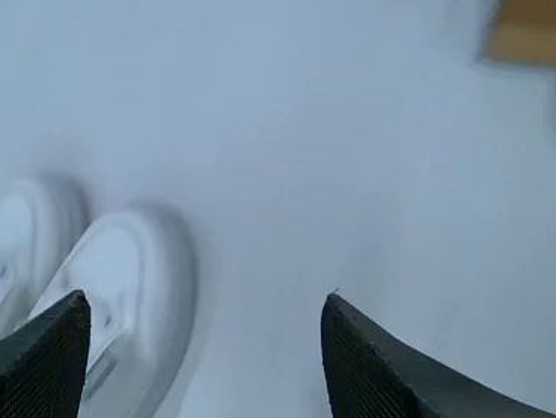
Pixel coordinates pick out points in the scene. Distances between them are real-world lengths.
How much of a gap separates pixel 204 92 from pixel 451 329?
0.768ft

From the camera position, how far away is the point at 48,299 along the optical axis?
1.135 ft

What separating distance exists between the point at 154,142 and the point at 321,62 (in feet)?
0.430

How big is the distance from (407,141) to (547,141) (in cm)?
7.8

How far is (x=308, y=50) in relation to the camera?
423 mm

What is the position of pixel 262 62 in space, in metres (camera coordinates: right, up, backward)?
(-0.012, 0.104, -0.429)

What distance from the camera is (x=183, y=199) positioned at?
1.328 feet

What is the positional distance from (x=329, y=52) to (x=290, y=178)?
0.316 ft

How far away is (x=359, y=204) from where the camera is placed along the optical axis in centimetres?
37.3

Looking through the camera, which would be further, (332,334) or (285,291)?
(285,291)

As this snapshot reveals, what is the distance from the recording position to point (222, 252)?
15.10 inches

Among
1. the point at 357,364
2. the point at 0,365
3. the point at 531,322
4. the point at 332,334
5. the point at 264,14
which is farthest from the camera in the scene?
the point at 264,14

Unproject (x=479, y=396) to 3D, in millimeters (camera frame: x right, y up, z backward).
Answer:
(29, -27, -88)

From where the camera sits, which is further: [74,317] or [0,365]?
[74,317]

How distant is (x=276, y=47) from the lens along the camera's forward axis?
43.0 centimetres

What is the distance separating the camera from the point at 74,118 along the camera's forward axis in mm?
455

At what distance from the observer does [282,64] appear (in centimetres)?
42.4

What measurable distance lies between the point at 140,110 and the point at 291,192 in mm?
139

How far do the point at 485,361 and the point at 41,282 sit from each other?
26.8cm

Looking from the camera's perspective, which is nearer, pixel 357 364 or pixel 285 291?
pixel 357 364

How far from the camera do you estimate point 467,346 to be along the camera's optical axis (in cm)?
33.0

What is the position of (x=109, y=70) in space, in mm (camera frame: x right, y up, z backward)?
(-135, 110, -463)

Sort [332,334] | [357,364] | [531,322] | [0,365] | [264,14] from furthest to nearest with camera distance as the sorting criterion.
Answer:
[264,14] → [531,322] → [332,334] → [357,364] → [0,365]
